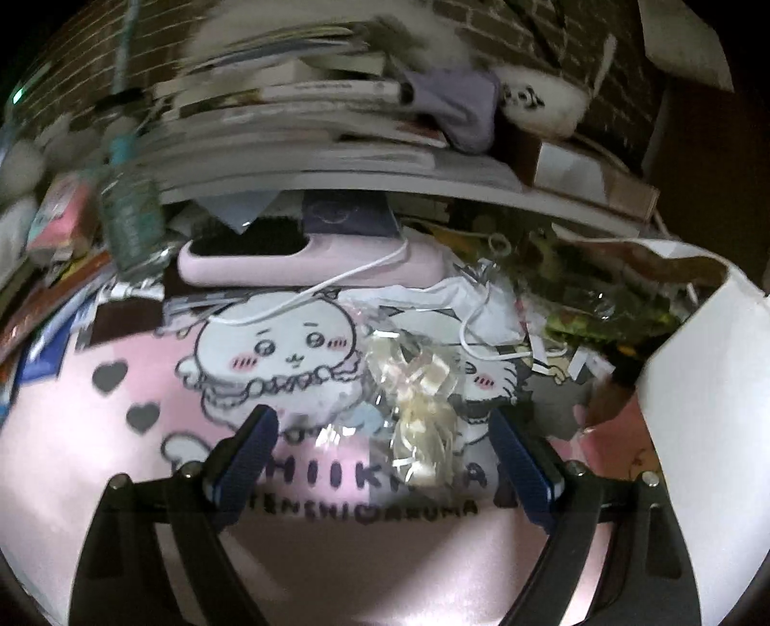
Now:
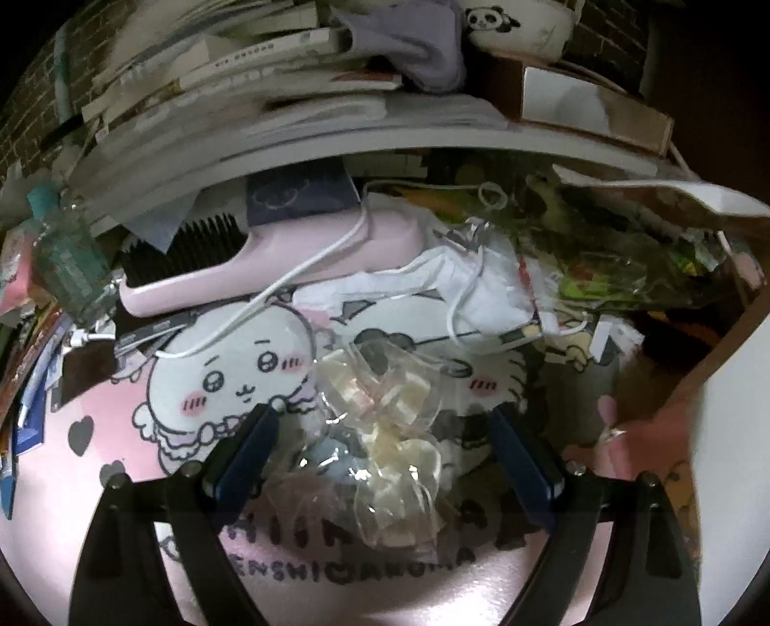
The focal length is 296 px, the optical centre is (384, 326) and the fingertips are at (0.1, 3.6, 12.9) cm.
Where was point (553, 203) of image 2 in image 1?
[549, 256]
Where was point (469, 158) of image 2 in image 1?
[485, 212]
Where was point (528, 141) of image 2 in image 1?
[536, 203]
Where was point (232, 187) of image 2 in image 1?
[292, 197]
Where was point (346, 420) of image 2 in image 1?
[385, 384]
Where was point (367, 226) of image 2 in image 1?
[406, 251]
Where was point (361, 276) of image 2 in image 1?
[397, 288]
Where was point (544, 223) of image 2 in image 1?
[539, 271]
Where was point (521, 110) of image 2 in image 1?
[534, 177]
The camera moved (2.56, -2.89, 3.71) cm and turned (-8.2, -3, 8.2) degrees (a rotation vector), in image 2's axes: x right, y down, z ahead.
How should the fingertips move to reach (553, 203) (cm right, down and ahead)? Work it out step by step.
Same point in image 1: (549, 256)
Lens distortion: too large to triangulate
Estimated depth ≈ 21.8 cm
Right of the camera ≈ 15.2 cm
Down from the camera ≈ -11.0 cm
From the fingertips = (right, down, depth) - fingertips = (15.2, -11.0, 21.8) - (0.1, 3.6, 12.9) = (15.1, -14.6, 8.9) cm
Between the fingers? no
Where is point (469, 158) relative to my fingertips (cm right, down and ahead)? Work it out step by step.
Same point in image 1: (485, 212)
Lens distortion: too large to triangulate
Estimated depth ≈ 23.2 cm
Right of the camera ≈ 7.8 cm
Down from the camera ≈ -15.4 cm
From the fingertips = (right, down, depth) - fingertips = (7.8, -15.4, 23.2) - (0.1, 3.6, 12.9) = (7.7, -19.0, 10.3) cm
Between the fingers? no
